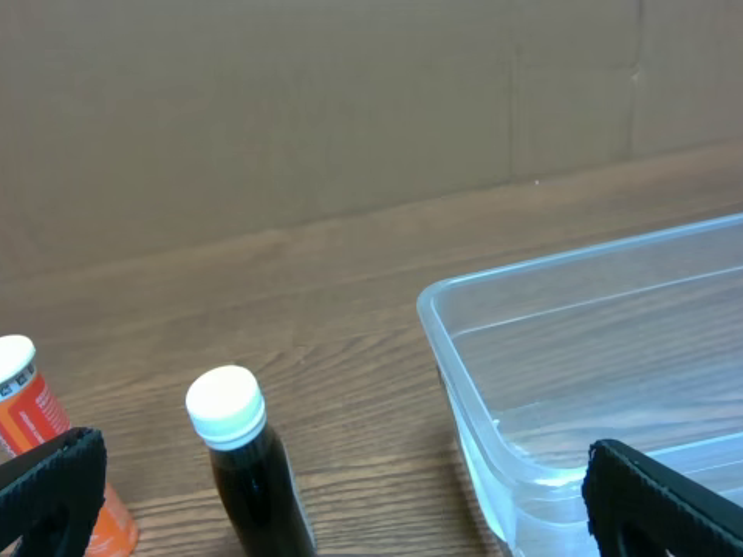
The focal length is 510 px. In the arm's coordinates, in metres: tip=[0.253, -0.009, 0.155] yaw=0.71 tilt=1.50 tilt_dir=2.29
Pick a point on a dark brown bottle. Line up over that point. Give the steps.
Dark brown bottle: pixel (226, 407)
Spot straight below the gripper: below the picture
Offset right in the picture ≈ -0.054 m
Offset up in the picture ≈ 0.078 m
Picture right, in the arm's axes = (cos(yaw), sin(yaw)) = (cos(0.71), sin(0.71)) = (0.758, 0.652)
Picture up, in the arm's axes = (-sin(yaw), cos(yaw)) = (-0.652, 0.758)
Move = offset right · picture right + offset up · picture up = -0.054 · (0.758, 0.652) + 0.078 · (-0.652, 0.758) = (-0.092, 0.024) m
Target = tip + move = (0.253, -0.009) + (-0.092, 0.024) = (0.161, 0.015) m
Length of the move = √((-0.092)² + 0.024²) = 0.095 m
Lined up before moving (within 0.02 m)? 0.095 ≥ 0.02, so no
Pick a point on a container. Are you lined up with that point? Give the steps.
Container: pixel (649, 341)
Spot straight below the gripper: below the picture
Offset right in the picture ≈ 0.164 m
Offset up in the picture ≈ 0.175 m
Picture right, in the arm's axes = (cos(yaw), sin(yaw)) = (cos(0.71), sin(0.71)) = (0.758, 0.652)
Picture up, in the arm's axes = (-sin(yaw), cos(yaw)) = (-0.652, 0.758)
Move = offset right · picture right + offset up · picture up = 0.164 · (0.758, 0.652) + 0.175 · (-0.652, 0.758) = (0.010, 0.240) m
Target = tip + move = (0.253, -0.009) + (0.010, 0.240) = (0.263, 0.231) m
Length of the move = √(0.010² + 0.240²) = 0.240 m
Lined up (within 0.02 m)? 0.240 ≥ 0.02, so no
